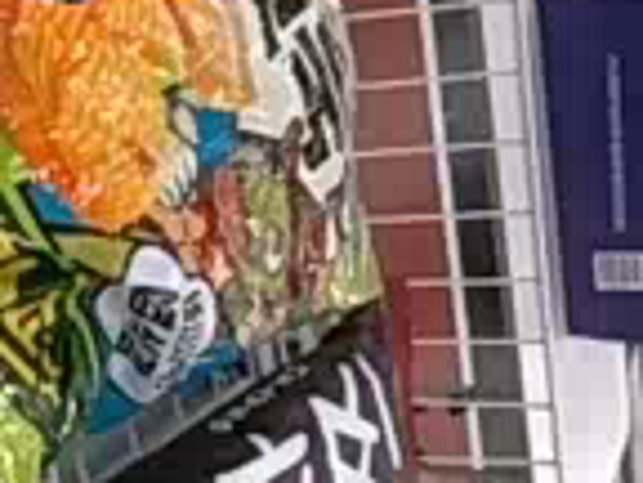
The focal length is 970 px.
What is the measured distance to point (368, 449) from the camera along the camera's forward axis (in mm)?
326

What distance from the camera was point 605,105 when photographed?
115.6 centimetres

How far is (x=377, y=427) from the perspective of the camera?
336 mm

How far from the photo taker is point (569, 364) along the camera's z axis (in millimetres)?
1277

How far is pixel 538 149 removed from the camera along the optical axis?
1188 millimetres

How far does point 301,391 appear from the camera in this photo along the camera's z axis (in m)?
0.307

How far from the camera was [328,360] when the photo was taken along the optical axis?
32.8cm

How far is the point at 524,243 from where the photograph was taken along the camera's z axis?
1.113m
